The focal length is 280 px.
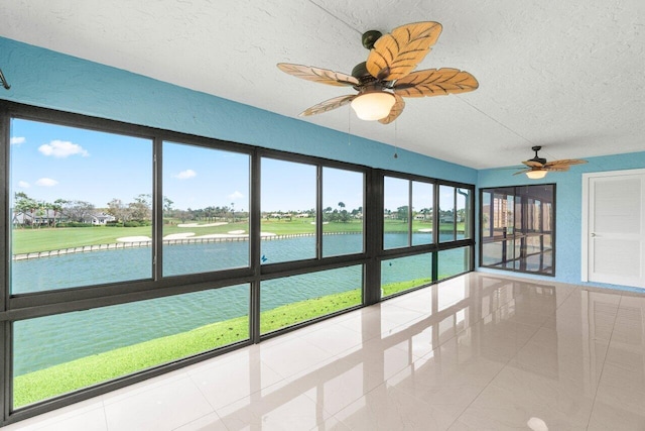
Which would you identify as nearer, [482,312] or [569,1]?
[569,1]

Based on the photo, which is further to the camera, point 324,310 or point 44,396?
point 324,310

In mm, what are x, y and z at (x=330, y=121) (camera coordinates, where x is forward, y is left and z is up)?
(3691, -99, 1228)

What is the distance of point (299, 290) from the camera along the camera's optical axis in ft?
15.3

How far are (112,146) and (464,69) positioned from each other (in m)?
3.18

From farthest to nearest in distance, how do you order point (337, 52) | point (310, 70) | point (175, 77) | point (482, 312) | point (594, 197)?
point (594, 197) > point (482, 312) > point (175, 77) > point (337, 52) > point (310, 70)

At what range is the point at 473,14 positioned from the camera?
67.1 inches

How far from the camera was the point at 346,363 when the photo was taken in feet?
9.17

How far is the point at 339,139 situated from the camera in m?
4.11

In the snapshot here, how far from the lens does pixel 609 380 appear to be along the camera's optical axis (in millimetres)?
2480

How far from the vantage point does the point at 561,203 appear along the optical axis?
6211 millimetres

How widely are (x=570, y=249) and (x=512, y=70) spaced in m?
5.63

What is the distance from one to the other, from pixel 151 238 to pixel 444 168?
5866 millimetres

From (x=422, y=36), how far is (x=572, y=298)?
585cm

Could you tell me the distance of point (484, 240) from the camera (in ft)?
24.3

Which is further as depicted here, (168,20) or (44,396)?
(44,396)

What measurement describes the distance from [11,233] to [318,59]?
2627 millimetres

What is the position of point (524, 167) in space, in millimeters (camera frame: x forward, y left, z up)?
(6750, -4840, 1159)

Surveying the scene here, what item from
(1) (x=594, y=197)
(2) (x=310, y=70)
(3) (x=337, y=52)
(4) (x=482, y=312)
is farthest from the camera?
(1) (x=594, y=197)

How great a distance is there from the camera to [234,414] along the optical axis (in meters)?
2.10

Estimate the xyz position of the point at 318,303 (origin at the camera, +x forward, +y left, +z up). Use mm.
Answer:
(4875, 61, -1517)

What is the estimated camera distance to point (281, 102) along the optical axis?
10.0ft

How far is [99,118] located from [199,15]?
4.25 feet
